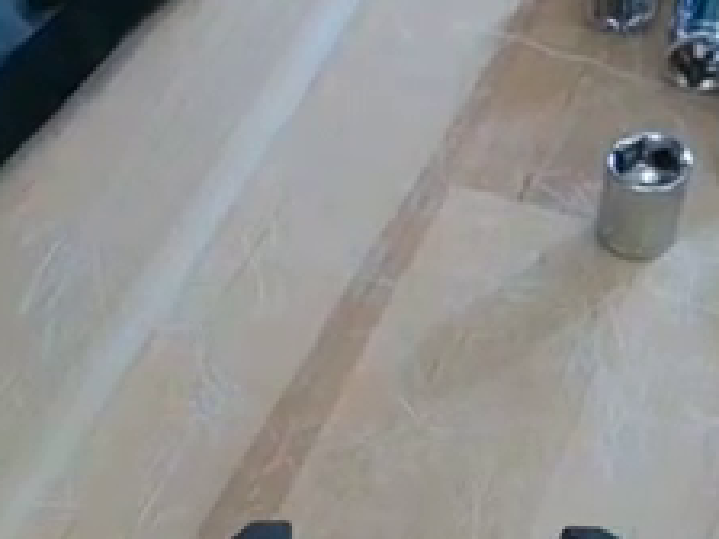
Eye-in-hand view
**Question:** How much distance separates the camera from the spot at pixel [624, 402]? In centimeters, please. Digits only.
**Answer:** 19.7

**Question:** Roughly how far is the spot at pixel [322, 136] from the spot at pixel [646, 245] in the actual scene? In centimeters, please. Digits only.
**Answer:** 7.9

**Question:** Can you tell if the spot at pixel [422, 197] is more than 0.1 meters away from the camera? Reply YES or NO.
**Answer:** YES.

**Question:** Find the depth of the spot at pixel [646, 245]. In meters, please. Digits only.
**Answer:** 0.215

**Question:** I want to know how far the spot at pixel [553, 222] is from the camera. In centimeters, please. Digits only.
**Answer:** 22.5

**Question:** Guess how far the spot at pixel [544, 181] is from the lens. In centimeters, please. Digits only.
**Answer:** 23.2

